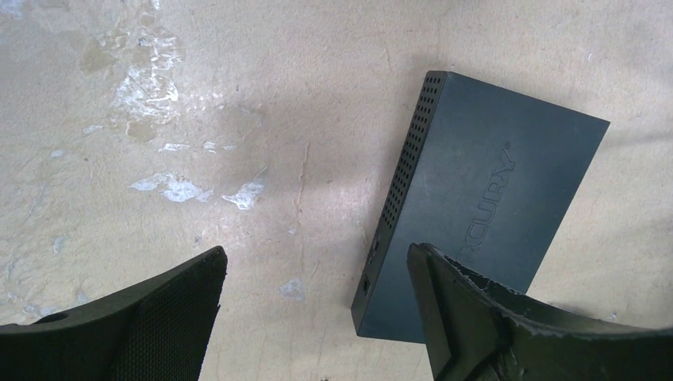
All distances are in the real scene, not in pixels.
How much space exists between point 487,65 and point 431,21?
1.59 inches

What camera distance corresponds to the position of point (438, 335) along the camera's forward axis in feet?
0.375

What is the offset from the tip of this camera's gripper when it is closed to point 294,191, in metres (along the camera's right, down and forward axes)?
(-0.020, -0.025, 0.048)

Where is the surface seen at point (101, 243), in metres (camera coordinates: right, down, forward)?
(-0.135, 0.028, 0.190)

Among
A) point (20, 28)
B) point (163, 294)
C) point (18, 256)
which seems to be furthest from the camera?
point (18, 256)

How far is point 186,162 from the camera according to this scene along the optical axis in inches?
7.17

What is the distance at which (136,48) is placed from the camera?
0.528ft

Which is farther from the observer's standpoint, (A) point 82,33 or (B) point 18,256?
(B) point 18,256

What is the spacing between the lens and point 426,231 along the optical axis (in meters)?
0.188

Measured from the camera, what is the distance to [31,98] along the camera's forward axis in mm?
162

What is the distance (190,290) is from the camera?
0.105m

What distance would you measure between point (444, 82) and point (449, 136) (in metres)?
0.026

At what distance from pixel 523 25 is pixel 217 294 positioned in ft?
0.663

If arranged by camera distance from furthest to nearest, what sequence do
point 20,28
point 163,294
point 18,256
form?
point 18,256 > point 20,28 > point 163,294

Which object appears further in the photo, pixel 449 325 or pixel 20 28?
pixel 20 28

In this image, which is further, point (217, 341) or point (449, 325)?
point (217, 341)

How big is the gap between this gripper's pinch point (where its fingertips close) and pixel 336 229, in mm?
60

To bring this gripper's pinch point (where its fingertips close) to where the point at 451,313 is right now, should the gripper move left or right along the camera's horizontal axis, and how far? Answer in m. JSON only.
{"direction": "right", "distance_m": 0.041}

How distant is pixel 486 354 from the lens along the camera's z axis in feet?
0.266

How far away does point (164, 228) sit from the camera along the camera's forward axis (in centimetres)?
19.3

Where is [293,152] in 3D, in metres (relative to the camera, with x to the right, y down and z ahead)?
(-0.027, -0.023, 0.188)

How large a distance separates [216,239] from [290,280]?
0.052 meters

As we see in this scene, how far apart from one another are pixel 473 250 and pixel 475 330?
0.117m

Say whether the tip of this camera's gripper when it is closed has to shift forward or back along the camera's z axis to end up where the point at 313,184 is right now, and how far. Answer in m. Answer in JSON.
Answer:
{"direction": "forward", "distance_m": 0.048}

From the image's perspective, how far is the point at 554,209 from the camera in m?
0.195

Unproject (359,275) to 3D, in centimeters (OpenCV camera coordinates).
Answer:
(1.2, 5.4, 22.2)

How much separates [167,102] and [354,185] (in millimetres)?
108
